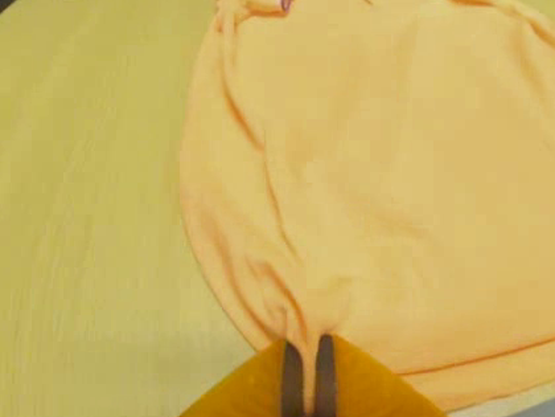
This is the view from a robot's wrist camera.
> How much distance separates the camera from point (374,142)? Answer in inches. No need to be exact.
About 9 inches from the camera.
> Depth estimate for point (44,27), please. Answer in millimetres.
That's 446 millimetres.
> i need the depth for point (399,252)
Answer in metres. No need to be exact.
Estimated at 0.19 metres.
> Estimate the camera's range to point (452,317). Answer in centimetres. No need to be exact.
Its depth is about 16 centimetres.
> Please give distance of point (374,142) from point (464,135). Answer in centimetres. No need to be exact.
Around 6 centimetres.
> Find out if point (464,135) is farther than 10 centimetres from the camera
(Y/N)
Y.
